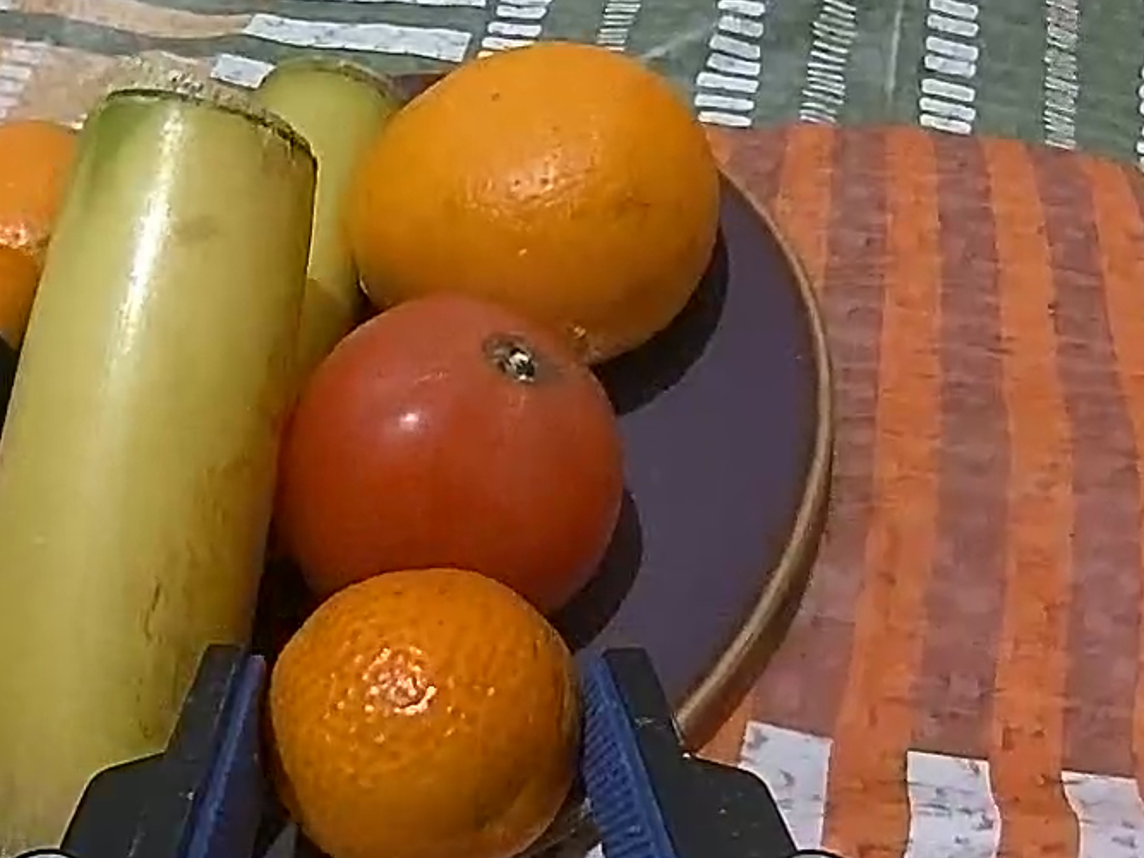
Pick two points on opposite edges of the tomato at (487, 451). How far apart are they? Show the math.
Actual size ≈ 4.4 cm
Edge pixels: (284, 438), (621, 461)
Apparent size = √((621 - 284)² + (461 - 438)²) = 338 px
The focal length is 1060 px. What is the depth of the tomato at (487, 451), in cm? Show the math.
Distance = focal length · actual size / apparent size = 1060 · 4.4 / 338 = 13.8 cm
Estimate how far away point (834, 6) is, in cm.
27.7
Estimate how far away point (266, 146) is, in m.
0.135
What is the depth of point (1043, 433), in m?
0.159
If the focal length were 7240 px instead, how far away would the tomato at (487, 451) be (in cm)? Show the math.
Distance = focal length · actual size / apparent size = 7240 · 4.4 / 338 = 94.2 cm
